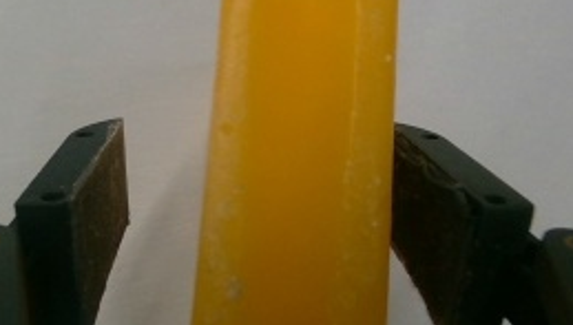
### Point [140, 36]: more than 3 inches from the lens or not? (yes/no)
yes

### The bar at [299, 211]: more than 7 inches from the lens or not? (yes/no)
no

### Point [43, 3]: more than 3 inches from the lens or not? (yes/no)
yes

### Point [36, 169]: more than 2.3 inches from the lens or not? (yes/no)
yes

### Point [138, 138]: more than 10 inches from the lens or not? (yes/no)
no

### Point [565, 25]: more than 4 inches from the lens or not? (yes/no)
yes

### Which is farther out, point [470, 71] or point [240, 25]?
Point [470, 71] is the more distant one.

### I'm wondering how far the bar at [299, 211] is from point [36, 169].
They're about 3.7 inches apart.

